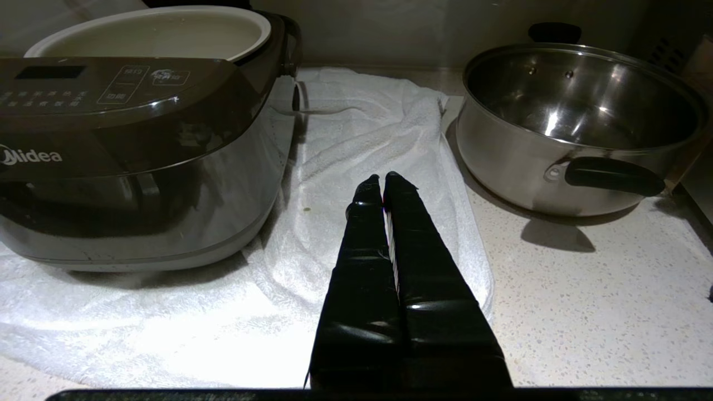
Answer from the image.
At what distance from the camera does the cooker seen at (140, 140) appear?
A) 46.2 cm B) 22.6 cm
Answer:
B
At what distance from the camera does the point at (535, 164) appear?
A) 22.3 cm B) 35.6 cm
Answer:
B
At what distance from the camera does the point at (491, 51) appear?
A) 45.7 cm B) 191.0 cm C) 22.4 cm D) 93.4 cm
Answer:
A
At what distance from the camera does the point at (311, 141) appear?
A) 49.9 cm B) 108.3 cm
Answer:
A
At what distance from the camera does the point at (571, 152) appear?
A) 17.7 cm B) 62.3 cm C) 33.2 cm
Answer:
C
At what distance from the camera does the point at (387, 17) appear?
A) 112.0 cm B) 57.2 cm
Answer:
B
